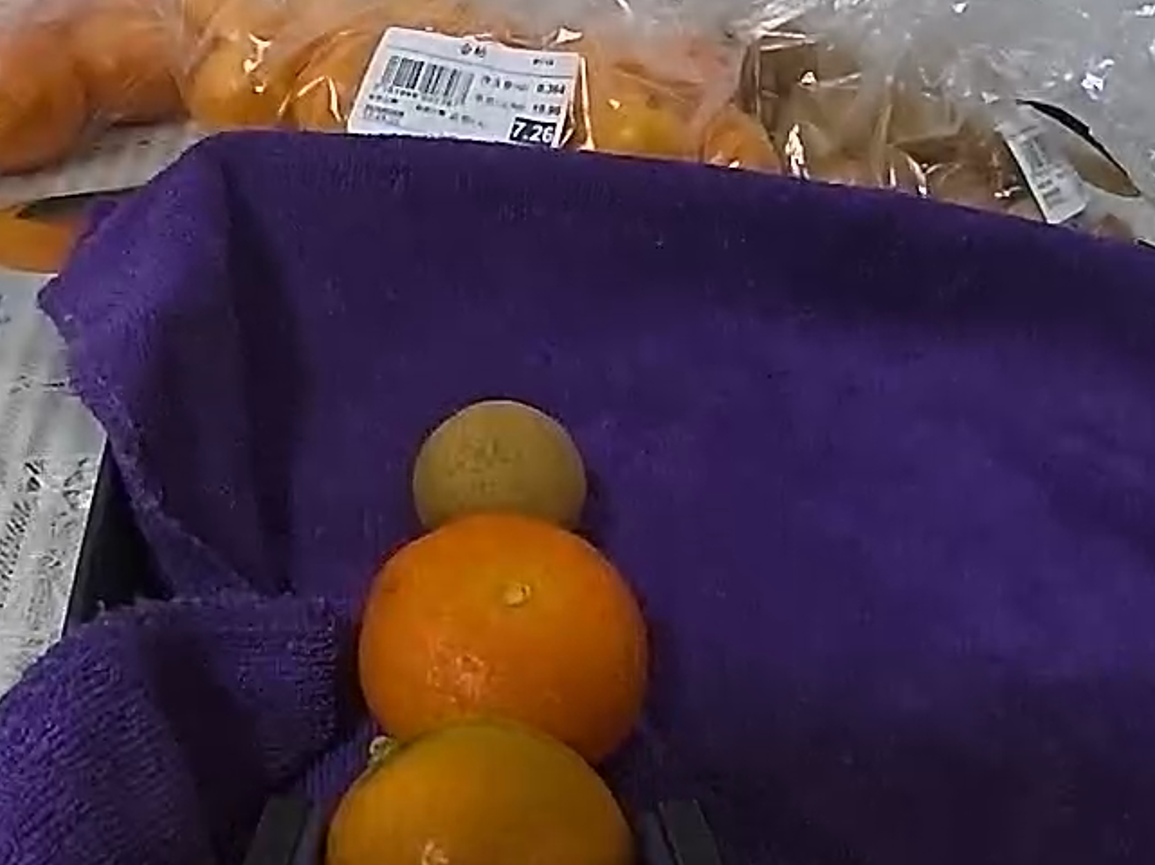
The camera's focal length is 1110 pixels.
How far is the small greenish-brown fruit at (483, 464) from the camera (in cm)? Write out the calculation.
Real size: about 2.7 cm
Edges: (415, 464), (582, 464)
Apparent size = 582 - 415 = 167 px
Distance from the camera = focal length * real size / apparent size = 1110 * 2.7 / 167 = 17.9 cm
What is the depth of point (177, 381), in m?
0.166
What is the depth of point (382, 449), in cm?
20.3
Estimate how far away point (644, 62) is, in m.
0.283
